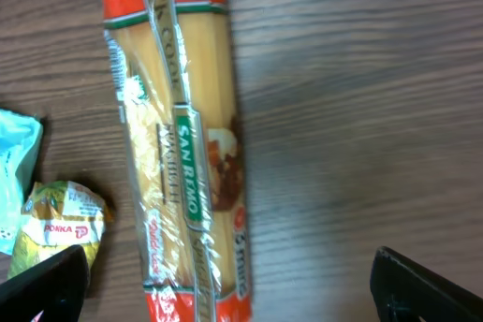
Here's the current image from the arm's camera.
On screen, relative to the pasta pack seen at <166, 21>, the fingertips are lower.
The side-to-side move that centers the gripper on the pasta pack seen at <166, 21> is 35 millimetres left.
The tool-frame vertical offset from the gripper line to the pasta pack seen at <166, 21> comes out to 68 millimetres up.
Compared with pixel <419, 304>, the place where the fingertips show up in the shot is higher.
